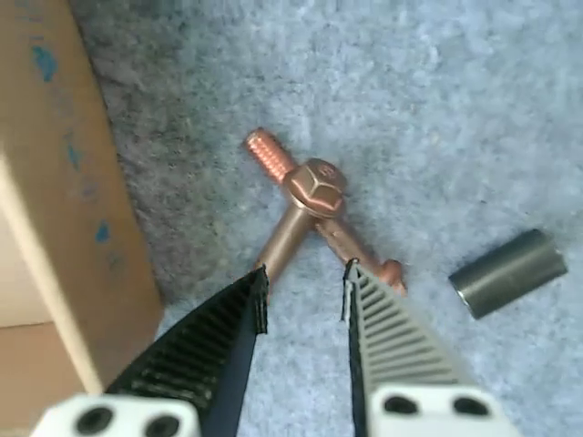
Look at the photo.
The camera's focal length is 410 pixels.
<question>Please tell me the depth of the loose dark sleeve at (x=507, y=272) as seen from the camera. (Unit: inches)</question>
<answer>Roughly 5.5 inches.</answer>
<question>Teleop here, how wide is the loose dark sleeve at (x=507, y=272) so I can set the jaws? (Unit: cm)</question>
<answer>Roughly 1.8 centimeters.</answer>
